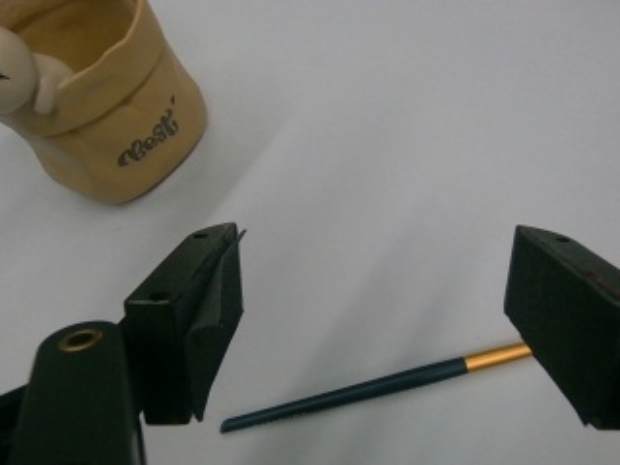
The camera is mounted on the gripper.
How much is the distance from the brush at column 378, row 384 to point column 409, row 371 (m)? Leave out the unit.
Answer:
0.015
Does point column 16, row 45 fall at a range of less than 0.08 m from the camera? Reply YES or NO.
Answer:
NO
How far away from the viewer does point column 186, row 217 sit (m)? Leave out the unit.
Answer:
0.219
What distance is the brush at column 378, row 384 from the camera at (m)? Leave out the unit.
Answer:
0.180
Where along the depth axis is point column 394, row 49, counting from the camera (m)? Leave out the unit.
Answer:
0.244
